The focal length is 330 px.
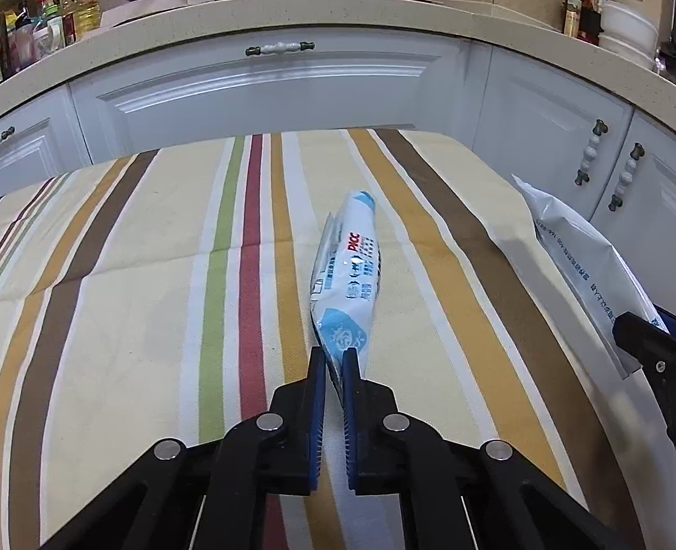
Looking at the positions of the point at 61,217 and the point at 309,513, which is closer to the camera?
the point at 309,513

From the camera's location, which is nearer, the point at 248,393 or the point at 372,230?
the point at 248,393

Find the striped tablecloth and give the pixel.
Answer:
(120,279)

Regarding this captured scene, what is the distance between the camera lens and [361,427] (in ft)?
0.258

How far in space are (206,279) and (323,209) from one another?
9.7 cm

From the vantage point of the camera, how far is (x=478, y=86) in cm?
57.7

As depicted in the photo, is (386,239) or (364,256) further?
(386,239)

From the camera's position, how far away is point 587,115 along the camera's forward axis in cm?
36.0

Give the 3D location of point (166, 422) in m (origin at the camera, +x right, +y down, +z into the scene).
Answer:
(-0.075, 0.065, 0.120)

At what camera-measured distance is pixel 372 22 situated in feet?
1.492

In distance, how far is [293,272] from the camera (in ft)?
0.611

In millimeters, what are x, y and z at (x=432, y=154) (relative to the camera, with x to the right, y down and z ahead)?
(96, -122, 310)

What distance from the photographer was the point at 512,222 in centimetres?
23.1

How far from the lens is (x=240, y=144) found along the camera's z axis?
32.1 centimetres

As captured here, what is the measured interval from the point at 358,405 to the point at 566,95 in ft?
1.902

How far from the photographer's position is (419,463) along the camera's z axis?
0.063 meters

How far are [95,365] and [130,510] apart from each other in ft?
0.403

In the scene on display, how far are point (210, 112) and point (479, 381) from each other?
571mm
